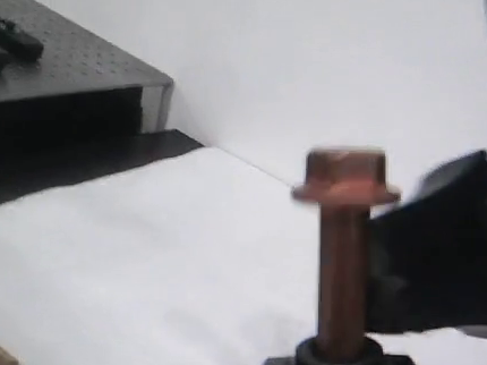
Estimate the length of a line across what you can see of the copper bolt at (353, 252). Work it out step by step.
Physical size: about 3.5 cm
Endpoints: (338, 149), (365, 325)
Apparent size = sqrt((365 - 338)^2 + (325 - 149)^2) = 178 px
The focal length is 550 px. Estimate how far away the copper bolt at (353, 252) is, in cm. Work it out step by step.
Depth = focal length * physical size / apparent size = 550 * 3.5 / 178 = 10.8 cm
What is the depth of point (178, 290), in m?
0.559
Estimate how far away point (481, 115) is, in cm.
62.7
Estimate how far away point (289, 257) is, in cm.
68.0
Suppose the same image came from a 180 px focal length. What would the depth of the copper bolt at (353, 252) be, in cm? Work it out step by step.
Depth = focal length * physical size / apparent size = 180 * 3.5 / 178 = 3.5 cm
